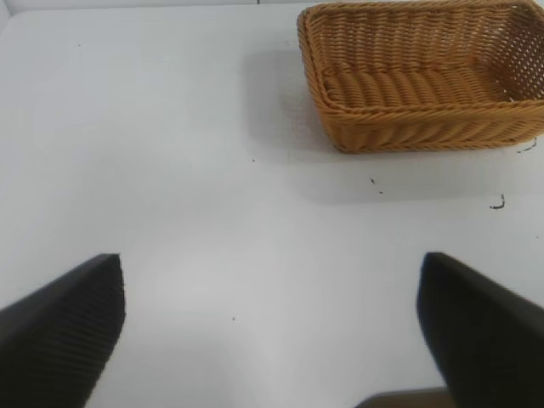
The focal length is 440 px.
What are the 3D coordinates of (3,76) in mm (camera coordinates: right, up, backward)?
(-345, 147, -559)

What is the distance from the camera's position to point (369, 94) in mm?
521

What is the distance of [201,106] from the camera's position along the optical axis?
529 millimetres

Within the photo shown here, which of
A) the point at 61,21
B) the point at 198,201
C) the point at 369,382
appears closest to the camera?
the point at 369,382

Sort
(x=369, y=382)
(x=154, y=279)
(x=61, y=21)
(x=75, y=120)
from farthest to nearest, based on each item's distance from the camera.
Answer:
(x=61, y=21)
(x=75, y=120)
(x=154, y=279)
(x=369, y=382)

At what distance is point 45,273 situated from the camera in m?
0.39

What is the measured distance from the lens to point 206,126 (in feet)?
1.67

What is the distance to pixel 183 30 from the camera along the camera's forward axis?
62.9 cm

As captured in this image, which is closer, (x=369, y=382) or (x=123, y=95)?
(x=369, y=382)

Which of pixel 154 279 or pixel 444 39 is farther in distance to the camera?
pixel 444 39

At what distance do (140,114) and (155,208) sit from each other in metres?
0.14

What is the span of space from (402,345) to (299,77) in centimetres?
35.4

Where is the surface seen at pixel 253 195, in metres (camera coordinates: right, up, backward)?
(-0.024, -0.002, -0.447)

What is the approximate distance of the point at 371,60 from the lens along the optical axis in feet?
1.82

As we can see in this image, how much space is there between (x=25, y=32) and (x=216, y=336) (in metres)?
0.53

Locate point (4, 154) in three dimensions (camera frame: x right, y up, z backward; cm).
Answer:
(-29.2, 4.1, -47.4)

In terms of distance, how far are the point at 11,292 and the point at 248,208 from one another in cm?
21.7

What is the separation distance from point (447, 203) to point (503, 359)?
384mm

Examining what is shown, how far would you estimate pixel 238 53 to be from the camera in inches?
23.54

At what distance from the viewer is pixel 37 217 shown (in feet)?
1.39

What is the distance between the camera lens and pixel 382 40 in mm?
539

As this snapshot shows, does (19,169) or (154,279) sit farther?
(19,169)

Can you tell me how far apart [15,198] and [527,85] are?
566mm
